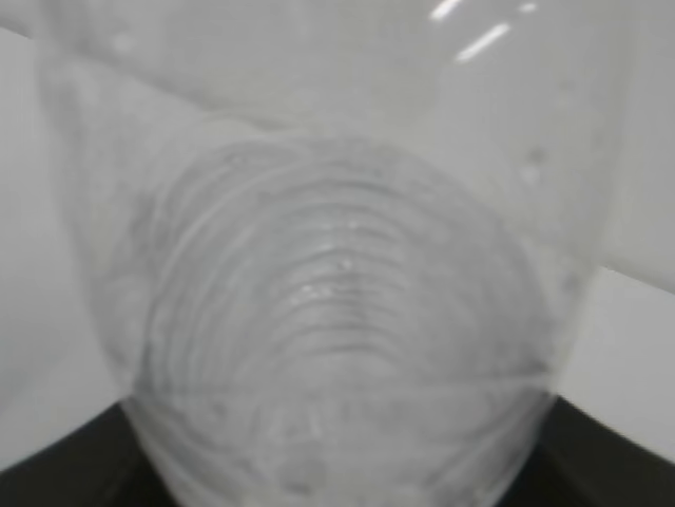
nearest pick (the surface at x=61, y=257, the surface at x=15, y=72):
The surface at x=61, y=257.
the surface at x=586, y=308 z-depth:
37.2cm.
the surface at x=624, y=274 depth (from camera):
42.2cm.
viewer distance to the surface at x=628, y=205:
38.8cm.
